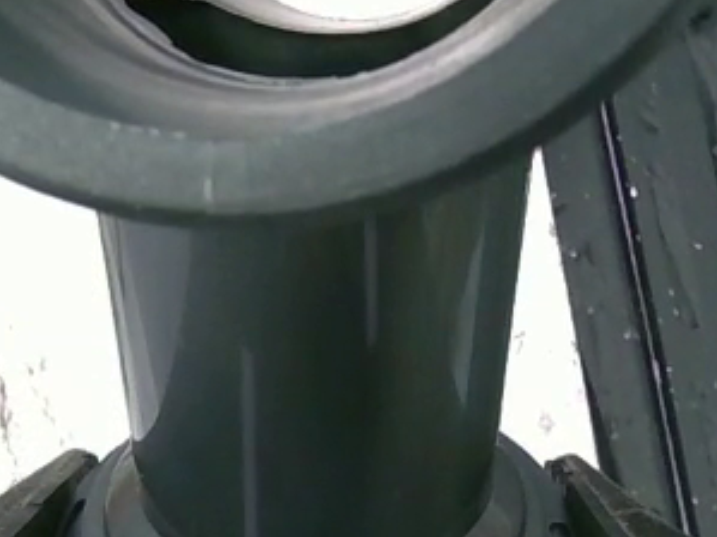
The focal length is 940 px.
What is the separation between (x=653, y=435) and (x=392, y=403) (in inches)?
13.31

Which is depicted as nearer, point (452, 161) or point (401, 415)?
point (452, 161)

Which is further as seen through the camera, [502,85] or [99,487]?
[99,487]

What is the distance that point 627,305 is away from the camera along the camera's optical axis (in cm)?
41.3

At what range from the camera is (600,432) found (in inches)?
15.69

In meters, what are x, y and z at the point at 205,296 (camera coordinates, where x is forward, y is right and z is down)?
(0.084, -0.014, 0.003)

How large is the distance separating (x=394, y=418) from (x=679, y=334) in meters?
0.347

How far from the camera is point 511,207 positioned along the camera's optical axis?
3.48 inches

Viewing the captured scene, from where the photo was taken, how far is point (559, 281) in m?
0.413

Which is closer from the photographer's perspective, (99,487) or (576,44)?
(576,44)

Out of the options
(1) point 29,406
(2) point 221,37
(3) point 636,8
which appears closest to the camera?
(3) point 636,8

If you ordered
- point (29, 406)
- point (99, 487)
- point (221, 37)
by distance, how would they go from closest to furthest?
point (221, 37)
point (99, 487)
point (29, 406)

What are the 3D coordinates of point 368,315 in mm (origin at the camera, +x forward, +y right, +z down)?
(84, 1, 4)

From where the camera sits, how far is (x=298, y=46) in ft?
0.254

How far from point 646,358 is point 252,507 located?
34.3 centimetres

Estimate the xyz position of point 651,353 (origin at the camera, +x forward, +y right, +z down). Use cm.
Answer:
(40.7, 12.8, 3.7)

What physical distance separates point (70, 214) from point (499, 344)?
0.363 m

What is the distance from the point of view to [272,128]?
5.2 cm

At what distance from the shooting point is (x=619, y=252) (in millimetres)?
419

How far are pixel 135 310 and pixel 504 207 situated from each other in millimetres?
36

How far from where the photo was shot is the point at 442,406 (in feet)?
0.302

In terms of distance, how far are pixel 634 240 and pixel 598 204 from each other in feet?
0.074

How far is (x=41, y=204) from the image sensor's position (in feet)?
1.410
